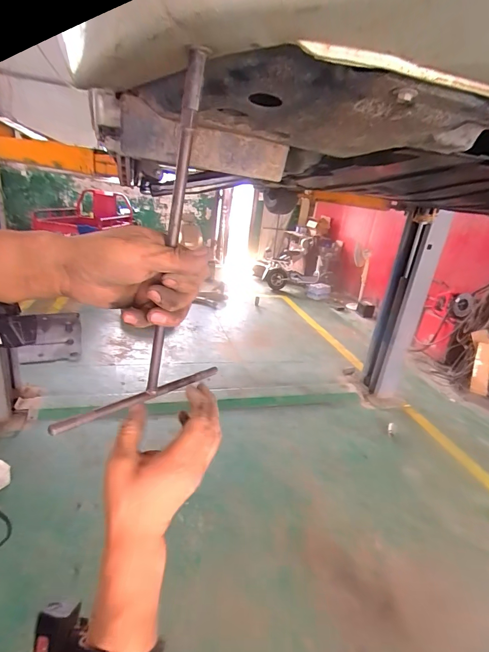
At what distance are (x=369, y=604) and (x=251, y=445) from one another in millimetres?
962

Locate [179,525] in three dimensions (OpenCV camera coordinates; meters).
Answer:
(-0.307, 0.949, 1.634)

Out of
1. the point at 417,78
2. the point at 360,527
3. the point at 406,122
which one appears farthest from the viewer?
the point at 360,527

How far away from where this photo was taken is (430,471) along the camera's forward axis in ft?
7.219

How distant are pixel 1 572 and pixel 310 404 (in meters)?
2.013

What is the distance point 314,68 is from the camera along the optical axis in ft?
0.802

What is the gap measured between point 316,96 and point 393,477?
2.332m

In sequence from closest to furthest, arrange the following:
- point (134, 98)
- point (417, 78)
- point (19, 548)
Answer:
point (417, 78)
point (134, 98)
point (19, 548)

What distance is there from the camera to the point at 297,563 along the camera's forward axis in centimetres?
159.2

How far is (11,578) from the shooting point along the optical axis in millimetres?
1330

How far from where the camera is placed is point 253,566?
1.560 meters

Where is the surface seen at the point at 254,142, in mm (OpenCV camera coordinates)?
(12, -229, 428)

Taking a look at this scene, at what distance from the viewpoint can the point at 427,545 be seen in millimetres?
1747

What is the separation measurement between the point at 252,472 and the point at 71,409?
4.013 feet

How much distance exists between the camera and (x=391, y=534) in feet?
5.885

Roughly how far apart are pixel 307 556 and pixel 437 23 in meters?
1.910

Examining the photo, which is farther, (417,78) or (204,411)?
(204,411)

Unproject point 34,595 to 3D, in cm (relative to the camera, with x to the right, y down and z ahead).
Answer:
(-79.0, 101.6, 129.6)

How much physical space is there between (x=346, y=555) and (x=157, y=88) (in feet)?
6.471

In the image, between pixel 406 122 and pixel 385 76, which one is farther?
pixel 406 122

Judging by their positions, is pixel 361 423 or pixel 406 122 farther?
pixel 361 423

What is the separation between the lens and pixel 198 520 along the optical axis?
167.5cm

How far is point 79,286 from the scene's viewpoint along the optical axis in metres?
0.299
